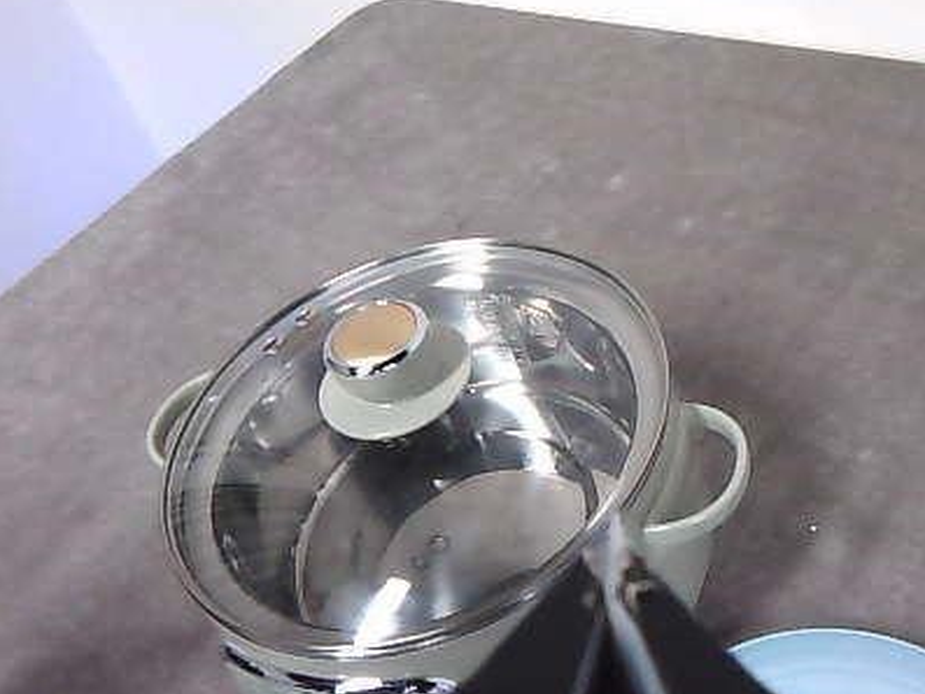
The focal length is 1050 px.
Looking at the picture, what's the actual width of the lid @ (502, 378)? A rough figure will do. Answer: 9 inches
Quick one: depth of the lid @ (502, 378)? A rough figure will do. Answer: 22 inches
